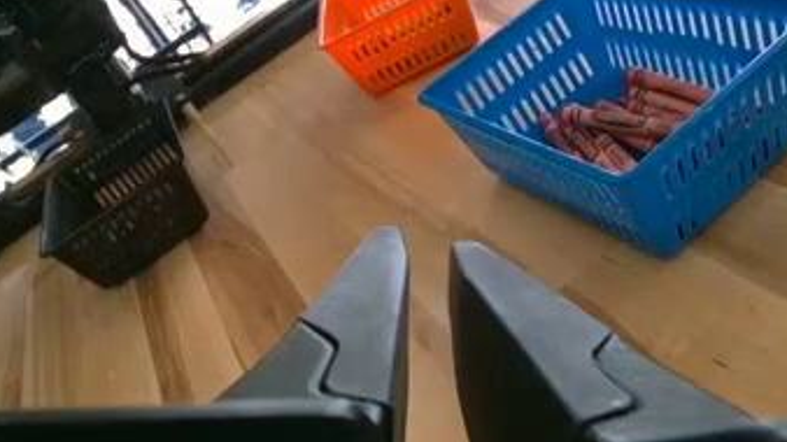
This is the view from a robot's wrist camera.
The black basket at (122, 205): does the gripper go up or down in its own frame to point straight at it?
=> down
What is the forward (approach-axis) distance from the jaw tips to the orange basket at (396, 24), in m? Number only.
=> 0.415
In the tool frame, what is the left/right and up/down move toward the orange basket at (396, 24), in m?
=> 0.004 right; 0.054 down
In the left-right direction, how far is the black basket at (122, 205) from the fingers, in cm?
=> 17.5 left
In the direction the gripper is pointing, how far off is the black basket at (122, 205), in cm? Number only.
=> 34.7
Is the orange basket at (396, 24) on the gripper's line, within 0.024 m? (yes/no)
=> no
